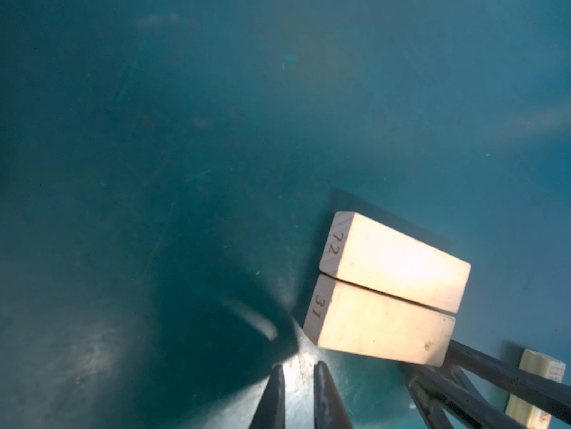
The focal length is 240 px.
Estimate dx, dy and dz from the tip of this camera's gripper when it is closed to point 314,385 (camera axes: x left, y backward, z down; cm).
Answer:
(-0.6, 0.7, -0.1)

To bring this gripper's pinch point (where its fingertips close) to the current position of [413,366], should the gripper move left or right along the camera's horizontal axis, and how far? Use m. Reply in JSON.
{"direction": "right", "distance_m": 0.062}

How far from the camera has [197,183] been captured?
0.085 metres

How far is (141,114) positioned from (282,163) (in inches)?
1.85

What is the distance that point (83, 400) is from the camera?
0.075 metres

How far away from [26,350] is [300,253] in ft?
0.292

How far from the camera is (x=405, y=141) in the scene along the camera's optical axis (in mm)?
114

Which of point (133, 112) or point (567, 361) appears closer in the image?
point (133, 112)

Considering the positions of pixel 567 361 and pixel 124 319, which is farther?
pixel 567 361

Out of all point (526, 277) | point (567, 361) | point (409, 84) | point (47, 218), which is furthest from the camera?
point (567, 361)

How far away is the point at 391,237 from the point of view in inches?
3.58

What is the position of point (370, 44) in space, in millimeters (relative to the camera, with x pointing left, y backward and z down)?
(-36, -106, -66)

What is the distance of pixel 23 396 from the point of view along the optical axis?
0.071m

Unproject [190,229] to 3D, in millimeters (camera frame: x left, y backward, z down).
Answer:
(33, -85, 5)

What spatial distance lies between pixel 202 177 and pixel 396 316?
0.093 metres

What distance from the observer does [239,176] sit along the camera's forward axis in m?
0.089

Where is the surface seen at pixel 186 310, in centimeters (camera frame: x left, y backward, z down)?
(3.5, -8.5, 3.2)

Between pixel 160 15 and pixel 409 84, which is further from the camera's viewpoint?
pixel 409 84

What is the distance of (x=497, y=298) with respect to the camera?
14.3 cm

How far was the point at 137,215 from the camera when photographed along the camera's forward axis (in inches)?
3.13

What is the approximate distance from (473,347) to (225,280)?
0.520ft

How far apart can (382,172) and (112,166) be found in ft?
0.337

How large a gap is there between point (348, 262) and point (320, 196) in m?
0.028

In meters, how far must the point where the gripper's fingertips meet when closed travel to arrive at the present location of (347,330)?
0.026

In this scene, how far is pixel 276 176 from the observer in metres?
0.094

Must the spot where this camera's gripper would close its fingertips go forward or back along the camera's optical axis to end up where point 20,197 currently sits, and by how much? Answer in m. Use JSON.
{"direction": "back", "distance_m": 0.019}

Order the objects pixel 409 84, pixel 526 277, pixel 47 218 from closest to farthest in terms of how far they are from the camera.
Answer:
pixel 47 218 → pixel 409 84 → pixel 526 277
